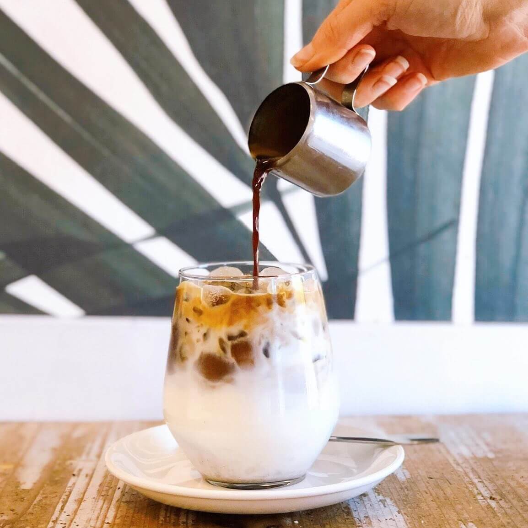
### What's the actual width across the stemless glass at (250, 373)? No need to be exact. Spell it out.
three inches

### Now find how far the stemless glass at (250, 373) is from the small silver jug at (311, 136). No need to be exact. Spell it out.
five inches

